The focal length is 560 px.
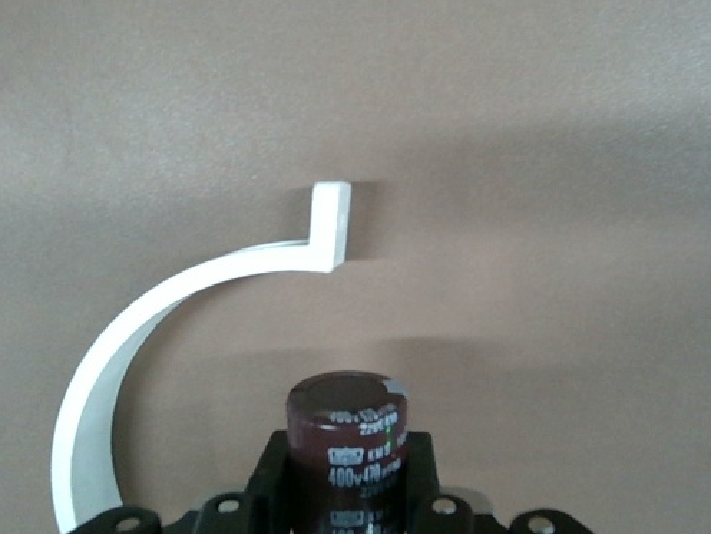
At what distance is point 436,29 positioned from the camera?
6.51 inches

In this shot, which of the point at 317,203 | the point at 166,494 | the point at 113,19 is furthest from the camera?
the point at 166,494

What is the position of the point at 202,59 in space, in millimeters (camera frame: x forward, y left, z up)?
(174, 47, 64)

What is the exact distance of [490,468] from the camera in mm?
190

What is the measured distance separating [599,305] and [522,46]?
0.084 meters

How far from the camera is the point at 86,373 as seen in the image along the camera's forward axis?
17.0cm

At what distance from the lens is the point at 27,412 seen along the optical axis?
0.666 ft

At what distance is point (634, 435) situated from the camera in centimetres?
18.3

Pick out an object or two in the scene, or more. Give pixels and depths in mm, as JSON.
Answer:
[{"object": "dark capacitor", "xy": [347, 461], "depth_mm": 128}]

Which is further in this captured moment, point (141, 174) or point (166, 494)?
point (166, 494)

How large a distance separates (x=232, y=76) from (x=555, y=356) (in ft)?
0.449

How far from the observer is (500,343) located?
0.182m

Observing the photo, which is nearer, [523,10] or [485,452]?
[523,10]

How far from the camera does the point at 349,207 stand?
172mm

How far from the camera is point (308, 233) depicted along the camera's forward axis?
0.593 ft

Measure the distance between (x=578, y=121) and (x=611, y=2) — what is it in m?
0.035

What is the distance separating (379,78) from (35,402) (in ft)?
0.538

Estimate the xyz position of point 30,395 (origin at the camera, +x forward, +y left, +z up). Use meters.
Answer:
(0.201, 0.115, -0.046)
